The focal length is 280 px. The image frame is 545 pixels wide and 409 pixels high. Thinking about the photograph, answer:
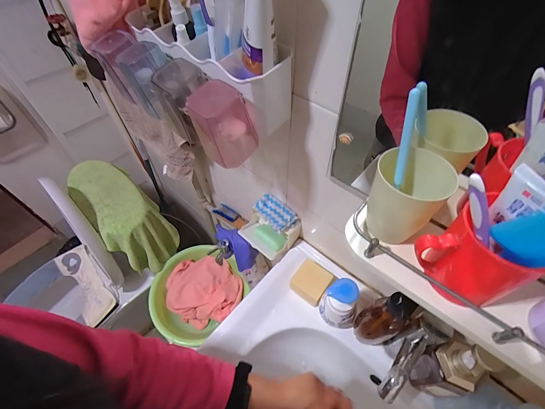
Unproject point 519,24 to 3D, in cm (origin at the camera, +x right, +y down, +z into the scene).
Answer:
(47.3, -34.4, 53.3)

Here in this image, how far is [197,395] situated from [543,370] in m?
0.39

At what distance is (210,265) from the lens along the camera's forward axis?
1062mm

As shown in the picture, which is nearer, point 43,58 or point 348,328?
point 348,328

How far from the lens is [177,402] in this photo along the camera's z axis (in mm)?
365

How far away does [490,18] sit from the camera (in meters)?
0.54

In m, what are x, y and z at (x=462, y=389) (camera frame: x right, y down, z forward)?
(0.289, 0.282, 0.424)

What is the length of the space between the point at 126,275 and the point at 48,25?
86.8cm

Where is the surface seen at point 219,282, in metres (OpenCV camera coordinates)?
(-0.192, 0.284, 1.012)

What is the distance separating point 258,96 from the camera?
1.247ft

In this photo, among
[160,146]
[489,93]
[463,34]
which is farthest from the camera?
[160,146]

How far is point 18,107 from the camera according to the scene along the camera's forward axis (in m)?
1.16

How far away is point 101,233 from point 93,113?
0.54m

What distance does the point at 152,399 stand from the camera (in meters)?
0.36

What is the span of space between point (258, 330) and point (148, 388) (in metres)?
0.28

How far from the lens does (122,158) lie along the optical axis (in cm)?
138.1

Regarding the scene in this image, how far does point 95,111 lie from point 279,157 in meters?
0.94

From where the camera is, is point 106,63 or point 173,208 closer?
point 106,63

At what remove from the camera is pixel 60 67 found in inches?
38.17

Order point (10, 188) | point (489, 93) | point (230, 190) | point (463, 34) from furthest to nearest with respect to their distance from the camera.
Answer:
point (10, 188), point (230, 190), point (489, 93), point (463, 34)

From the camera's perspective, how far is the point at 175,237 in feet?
3.45

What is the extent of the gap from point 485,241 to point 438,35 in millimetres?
543
